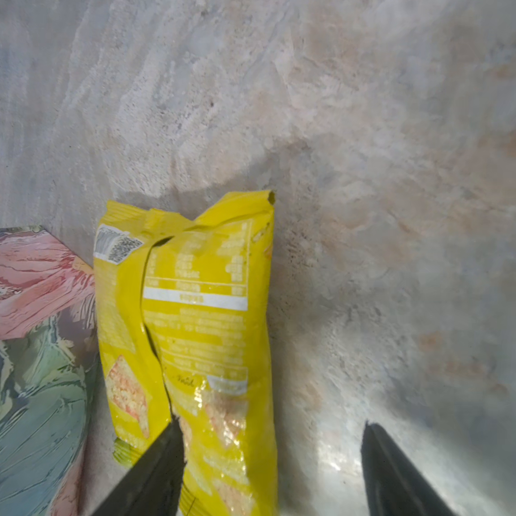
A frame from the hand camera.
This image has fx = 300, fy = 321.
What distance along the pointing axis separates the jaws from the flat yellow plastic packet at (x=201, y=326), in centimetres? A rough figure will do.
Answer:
3 centimetres
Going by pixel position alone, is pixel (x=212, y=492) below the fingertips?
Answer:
yes
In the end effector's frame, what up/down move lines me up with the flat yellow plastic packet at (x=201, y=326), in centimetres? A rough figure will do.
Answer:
2 centimetres up
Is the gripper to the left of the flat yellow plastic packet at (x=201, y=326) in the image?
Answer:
no
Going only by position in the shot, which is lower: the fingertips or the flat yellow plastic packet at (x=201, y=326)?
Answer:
the fingertips
